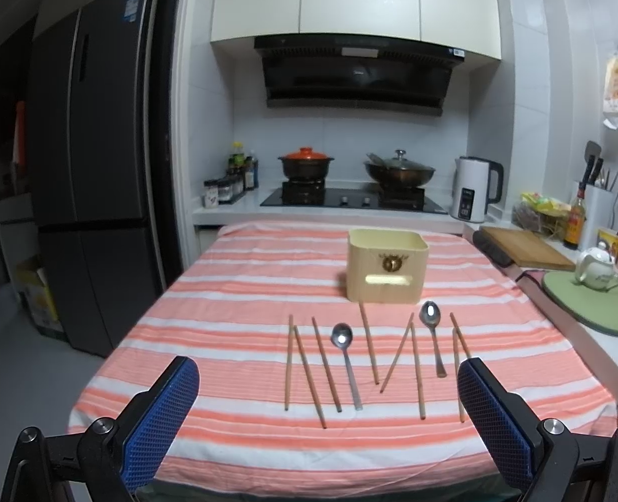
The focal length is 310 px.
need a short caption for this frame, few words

Chopsticks and spoons on a kitchen table

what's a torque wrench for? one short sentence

It tightens bolts to a set torque.

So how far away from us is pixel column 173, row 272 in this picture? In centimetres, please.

115.9 centimeters

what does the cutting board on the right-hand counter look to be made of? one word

Wood

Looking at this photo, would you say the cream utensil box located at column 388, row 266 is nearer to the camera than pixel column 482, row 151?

yes

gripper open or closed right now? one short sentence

The gripper is open, with its two fingers wide apart.

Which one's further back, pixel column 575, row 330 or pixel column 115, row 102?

pixel column 115, row 102

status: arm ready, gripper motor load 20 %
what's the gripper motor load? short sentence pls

The gripper motor load is 20 %.

